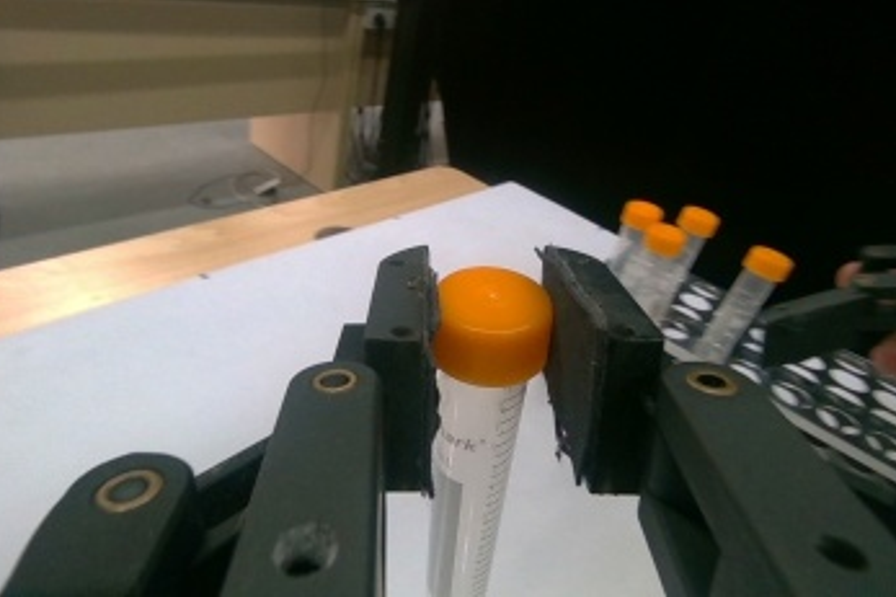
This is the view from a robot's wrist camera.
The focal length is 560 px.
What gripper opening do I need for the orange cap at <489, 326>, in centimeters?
approximately 1.7 cm
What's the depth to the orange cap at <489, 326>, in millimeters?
approximately 82 mm
